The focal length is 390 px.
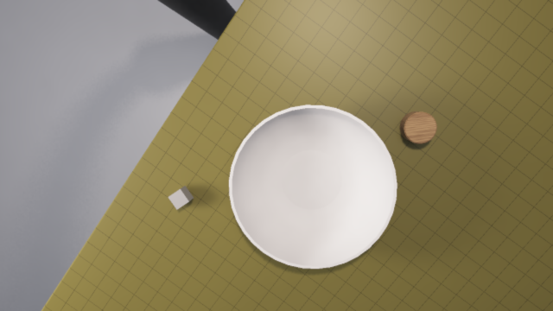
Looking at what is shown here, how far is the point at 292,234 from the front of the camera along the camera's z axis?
17.69 inches

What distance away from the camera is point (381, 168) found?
41.6 cm

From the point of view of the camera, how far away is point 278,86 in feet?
1.461

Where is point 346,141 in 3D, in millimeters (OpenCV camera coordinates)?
(78, -16, 433)

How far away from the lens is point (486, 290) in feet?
1.499

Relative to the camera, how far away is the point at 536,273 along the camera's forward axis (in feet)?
1.473

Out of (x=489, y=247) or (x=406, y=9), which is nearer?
(x=406, y=9)

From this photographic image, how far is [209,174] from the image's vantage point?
0.467 metres

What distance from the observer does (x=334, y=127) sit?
0.426 metres

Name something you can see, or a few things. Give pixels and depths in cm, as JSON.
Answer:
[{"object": "cylinder", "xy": [418, 127], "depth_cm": 41.5}, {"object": "block", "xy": [181, 197], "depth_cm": 45.5}, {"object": "bowl", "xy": [313, 187], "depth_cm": 45.4}]

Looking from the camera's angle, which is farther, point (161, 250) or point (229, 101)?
point (161, 250)

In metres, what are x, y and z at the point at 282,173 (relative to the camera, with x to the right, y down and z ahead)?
(0.008, 0.021, 0.455)

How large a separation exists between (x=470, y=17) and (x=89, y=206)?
147.8cm

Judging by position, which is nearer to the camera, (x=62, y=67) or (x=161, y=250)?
(x=161, y=250)

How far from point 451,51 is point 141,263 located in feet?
1.461

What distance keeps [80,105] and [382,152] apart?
1361 millimetres

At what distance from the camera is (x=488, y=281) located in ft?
1.493

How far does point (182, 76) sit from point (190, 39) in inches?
5.28
